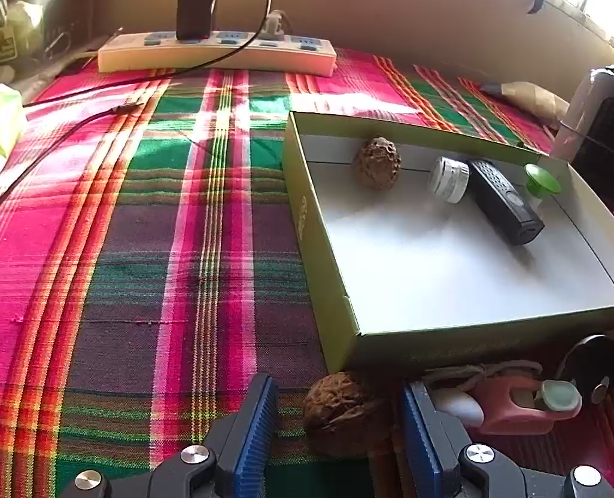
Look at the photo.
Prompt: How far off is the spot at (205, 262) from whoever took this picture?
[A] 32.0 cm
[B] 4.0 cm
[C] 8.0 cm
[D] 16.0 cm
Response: D

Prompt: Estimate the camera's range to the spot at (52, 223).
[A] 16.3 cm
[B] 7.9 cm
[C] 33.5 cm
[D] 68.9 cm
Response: A

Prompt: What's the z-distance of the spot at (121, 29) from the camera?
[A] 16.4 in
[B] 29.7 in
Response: A

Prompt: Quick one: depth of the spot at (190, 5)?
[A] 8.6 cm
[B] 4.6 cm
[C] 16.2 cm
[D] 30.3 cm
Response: D

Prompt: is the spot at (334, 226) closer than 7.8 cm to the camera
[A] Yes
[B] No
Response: B

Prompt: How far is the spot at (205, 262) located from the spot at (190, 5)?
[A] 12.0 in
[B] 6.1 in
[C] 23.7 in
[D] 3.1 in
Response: A

